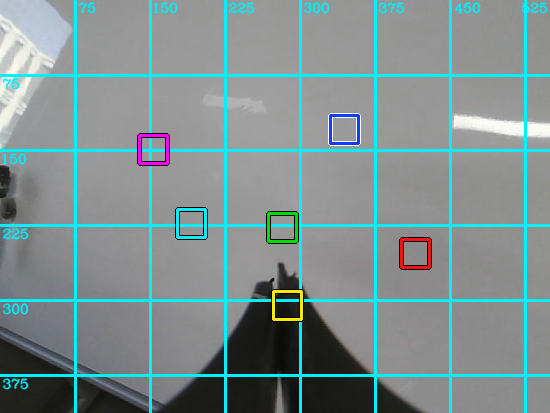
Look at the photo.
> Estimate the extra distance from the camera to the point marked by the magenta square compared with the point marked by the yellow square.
0.372 metres
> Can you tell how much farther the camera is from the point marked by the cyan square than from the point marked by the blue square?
0.081 metres
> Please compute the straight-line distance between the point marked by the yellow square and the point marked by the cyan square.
0.369 metres
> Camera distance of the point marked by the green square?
0.407 metres
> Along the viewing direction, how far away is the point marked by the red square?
0.355 metres
